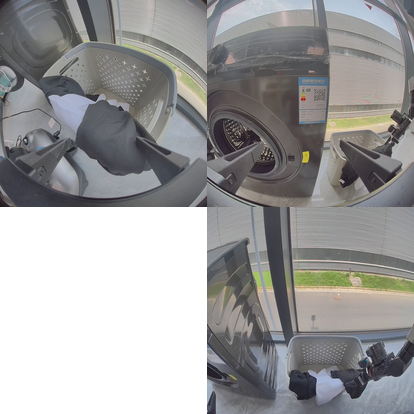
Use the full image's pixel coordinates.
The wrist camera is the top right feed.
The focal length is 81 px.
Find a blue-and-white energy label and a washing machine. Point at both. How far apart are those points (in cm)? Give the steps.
Blue-and-white energy label: pixel (312, 99), depth ≈ 17.8 cm
Washing machine: pixel (275, 90), depth ≈ 17.3 cm
Offset across the image ≈ 8.4 cm
Depth offset = 17.8 - 17.3 = 0.5 cm
Straight-line distance = √(offset across the image² + depth offset²) = √(8.4² + 0.5²) = 8.4 cm
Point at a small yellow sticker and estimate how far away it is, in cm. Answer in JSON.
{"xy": [305, 156], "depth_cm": 21.7}
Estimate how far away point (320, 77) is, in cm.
16.8
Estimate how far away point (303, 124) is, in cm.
19.2
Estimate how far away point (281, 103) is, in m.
0.18
